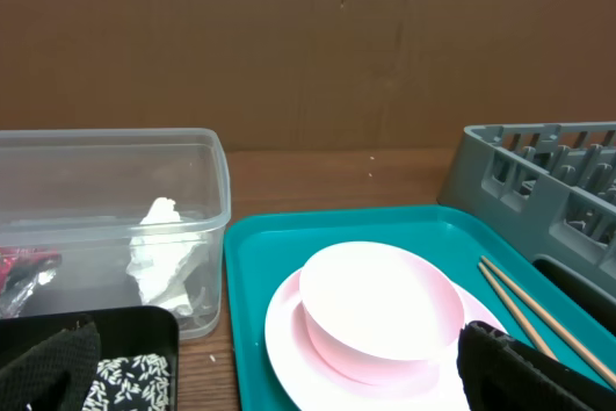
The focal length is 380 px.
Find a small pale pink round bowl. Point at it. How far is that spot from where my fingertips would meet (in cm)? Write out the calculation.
Where the fingertips would meet: pixel (276, 336), depth ≈ 9.5 cm
Small pale pink round bowl: pixel (381, 300), depth ≈ 32.2 cm
Forward = object depth − fingertip depth = 32.2 − 9.5 = 22.7 cm
Right of the fingertips ≈ 8.7 cm
Down from the fingertips ≈ 4.9 cm
Straight-line distance = √(forward² + right² + down²) = √(22.7² + 8.7² + 4.9²) = 24.8 cm
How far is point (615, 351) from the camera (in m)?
0.296
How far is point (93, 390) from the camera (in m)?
0.249
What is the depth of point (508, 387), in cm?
7.6
